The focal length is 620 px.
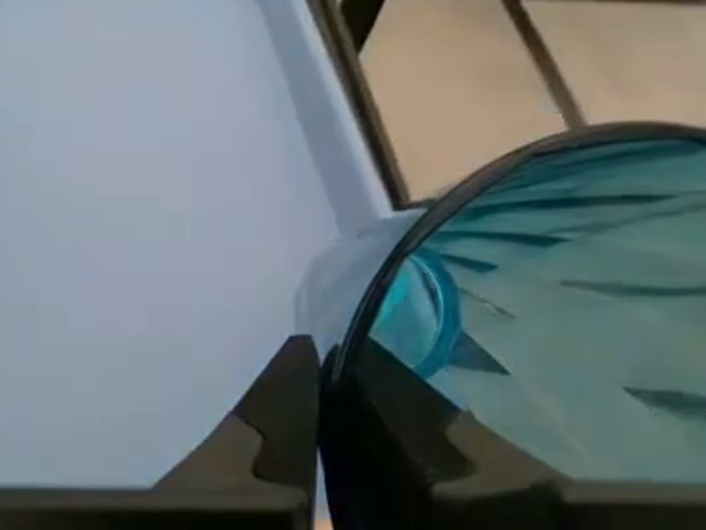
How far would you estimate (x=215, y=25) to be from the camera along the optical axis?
335mm

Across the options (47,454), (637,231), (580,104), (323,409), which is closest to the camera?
(323,409)

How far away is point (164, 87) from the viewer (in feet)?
1.000

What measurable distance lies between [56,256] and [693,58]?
82.27 inches

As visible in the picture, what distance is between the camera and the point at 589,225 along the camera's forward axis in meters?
0.145

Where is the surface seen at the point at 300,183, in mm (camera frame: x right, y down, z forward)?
(-27, -40, 302)

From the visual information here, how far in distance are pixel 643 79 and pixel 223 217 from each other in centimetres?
181.5

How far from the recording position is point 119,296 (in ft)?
0.817

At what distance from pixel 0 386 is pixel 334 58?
0.737 feet

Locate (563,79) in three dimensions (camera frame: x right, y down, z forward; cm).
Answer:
(52.7, -47.6, 168.5)

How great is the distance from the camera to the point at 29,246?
24.7cm

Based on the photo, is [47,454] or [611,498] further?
[47,454]

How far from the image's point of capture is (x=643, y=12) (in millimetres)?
1973

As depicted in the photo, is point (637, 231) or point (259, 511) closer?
point (259, 511)

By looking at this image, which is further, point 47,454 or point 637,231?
point 47,454

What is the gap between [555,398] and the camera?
14.7cm

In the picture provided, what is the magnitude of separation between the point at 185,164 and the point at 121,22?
0.321ft

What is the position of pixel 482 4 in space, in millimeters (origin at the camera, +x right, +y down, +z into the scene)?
(338, -697, 1722)

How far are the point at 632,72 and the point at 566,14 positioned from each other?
242mm

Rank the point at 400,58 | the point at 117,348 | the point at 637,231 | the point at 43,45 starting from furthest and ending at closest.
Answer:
the point at 400,58
the point at 43,45
the point at 117,348
the point at 637,231

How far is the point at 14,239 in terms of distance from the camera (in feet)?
0.807

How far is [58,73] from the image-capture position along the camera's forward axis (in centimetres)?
28.9

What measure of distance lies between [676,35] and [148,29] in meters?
2.016
